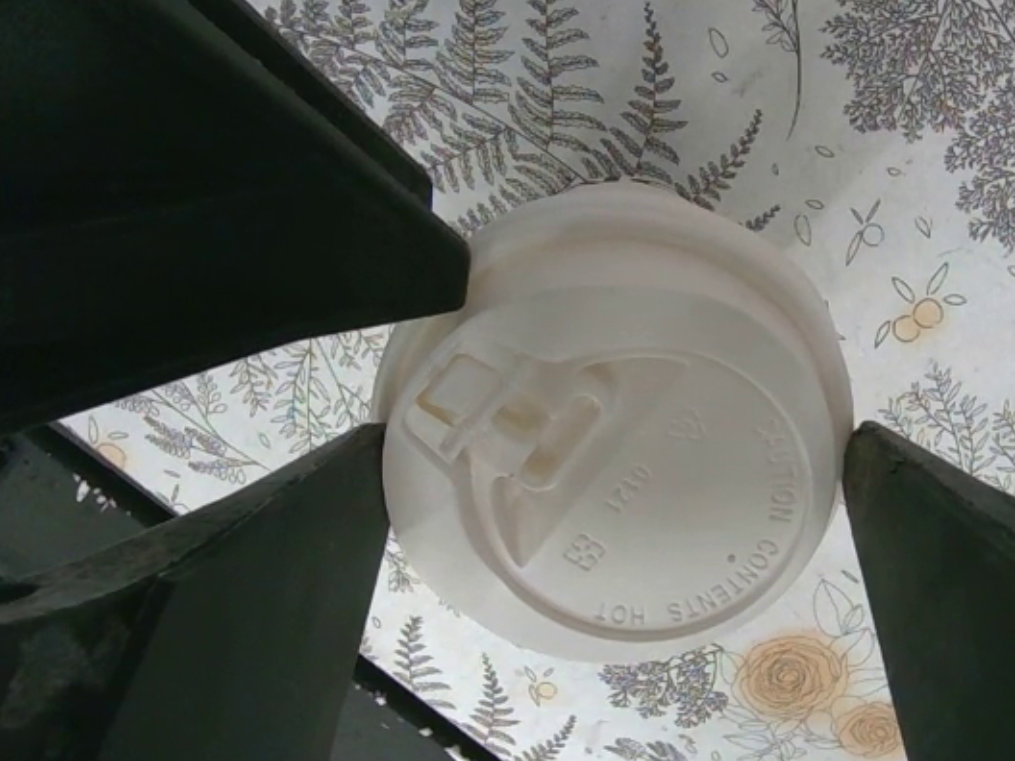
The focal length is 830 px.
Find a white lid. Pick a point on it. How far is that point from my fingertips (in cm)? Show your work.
Where the fingertips would meet: at (616, 429), depth ≈ 14.9 cm
White lid: at (616, 408), depth ≈ 13.7 cm
Ahead = object depth - fingertip depth = 13.7 - 14.9 = -1.2 cm
Right of the fingertips ≈ 0.0 cm
Down from the fingertips ≈ -0.5 cm
Straight-line distance = √(ahead² + right² + down²) = √((-1.2)² + 0.0² + (-0.5)²) = 1.3 cm
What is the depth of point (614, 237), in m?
0.134
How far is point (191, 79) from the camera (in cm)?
9.7
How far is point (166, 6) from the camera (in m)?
0.090
